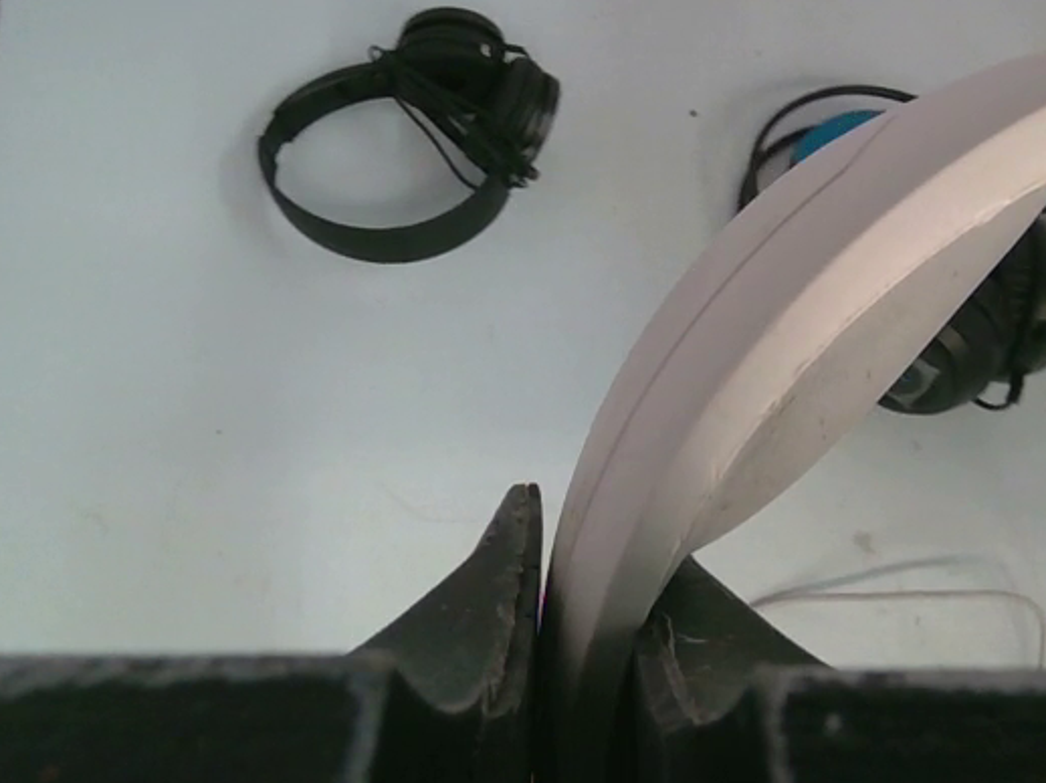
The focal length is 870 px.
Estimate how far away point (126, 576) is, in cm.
44.7
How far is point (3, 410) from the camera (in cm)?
46.7
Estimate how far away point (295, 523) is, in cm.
46.6
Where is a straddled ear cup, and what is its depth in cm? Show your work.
Pixel: (449, 39)
Opposite edges: (408, 22), (501, 72)
Size in pixels = sqrt((501 - 408)^2 + (72 - 22)^2) = 106 px
True size ≈ 6.3 cm
Depth = focal length * true size / size in pixels = 870 * 6.3 / 106 = 51.7 cm
